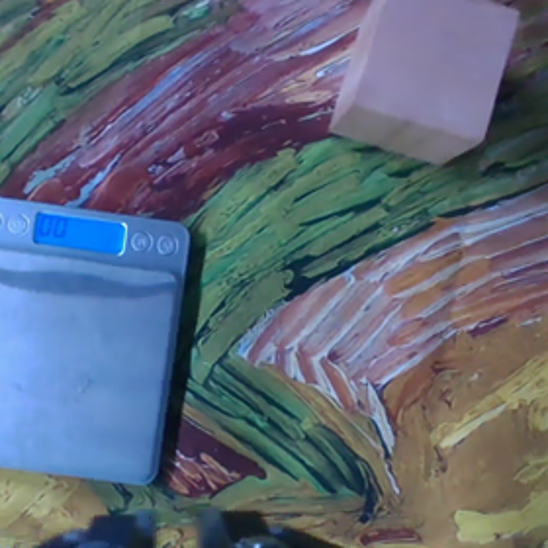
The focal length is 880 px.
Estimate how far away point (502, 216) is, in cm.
43.5
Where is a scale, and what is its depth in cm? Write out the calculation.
Location: (73, 273)
Edges: (44, 472), (82, 211)
Size in the image = √((82 - 44)² + (472 - 211)²) = 264 px
True size ≈ 12.4 cm
Depth = focal length × true size / size in the image = 880 × 12.4 / 264 = 41.3 cm
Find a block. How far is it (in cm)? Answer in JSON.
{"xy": [433, 44], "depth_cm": 37.7}
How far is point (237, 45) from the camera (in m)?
0.435
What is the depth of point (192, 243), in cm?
43.1
